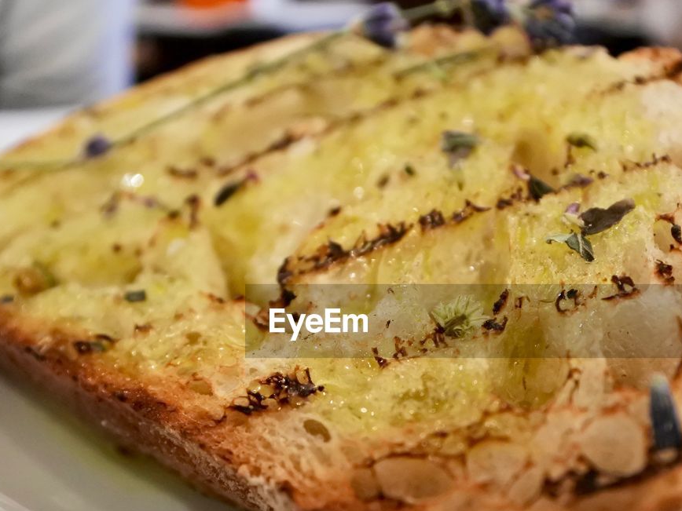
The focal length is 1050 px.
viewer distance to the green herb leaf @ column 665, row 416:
144 millimetres.
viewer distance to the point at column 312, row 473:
161 millimetres.
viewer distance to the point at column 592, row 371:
157 millimetres.
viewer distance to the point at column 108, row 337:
197 millimetres.
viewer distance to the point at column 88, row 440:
216 millimetres.
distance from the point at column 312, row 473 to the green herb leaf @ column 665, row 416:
53 millimetres.
